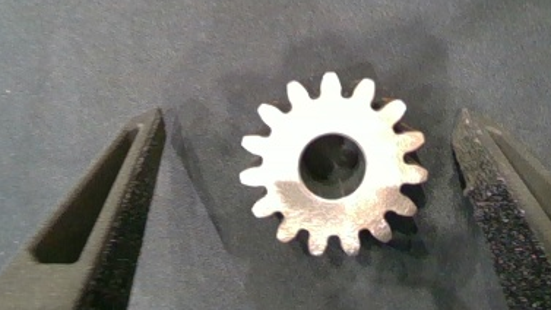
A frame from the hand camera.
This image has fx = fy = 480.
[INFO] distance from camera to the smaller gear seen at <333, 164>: 5.1 inches.
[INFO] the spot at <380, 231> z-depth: 4.5 inches.
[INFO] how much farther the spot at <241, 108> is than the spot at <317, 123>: 0.8 inches.
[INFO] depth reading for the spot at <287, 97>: 5.2 inches.
